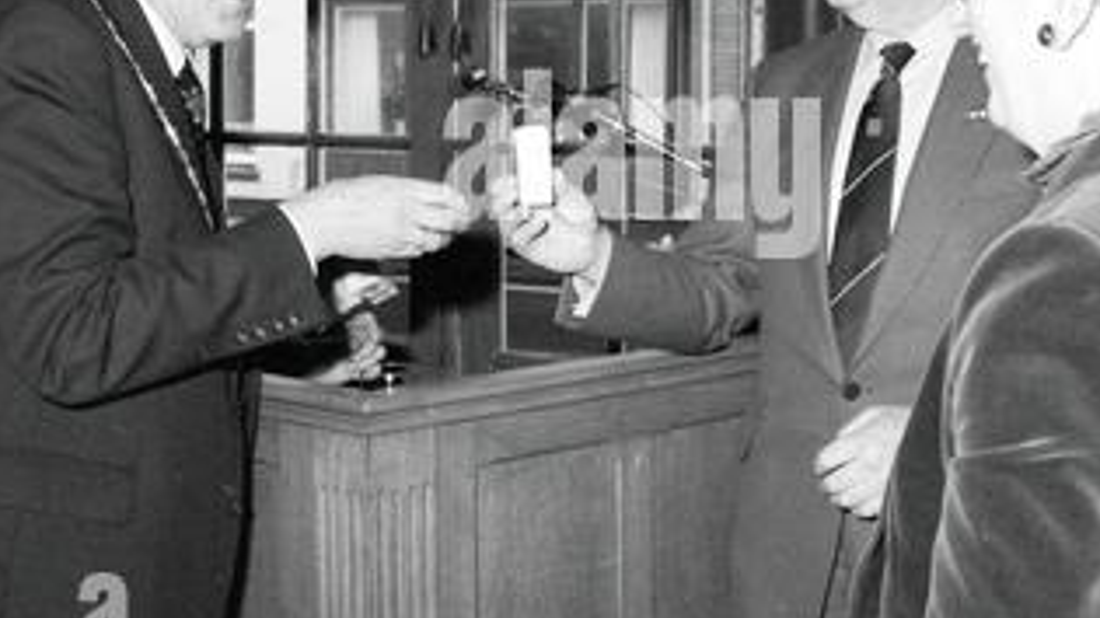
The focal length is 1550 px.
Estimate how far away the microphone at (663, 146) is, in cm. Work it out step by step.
Edge pixels: (458, 74), (708, 160)
Physical size across the line of sight: about 40.2 cm
Size in pixels = sqrt((708 - 458)^2 + (160 - 74)^2) = 264 px
Depth = focal length * physical size / size in pixels = 1550 * 40.2 / 264 = 236.0 cm
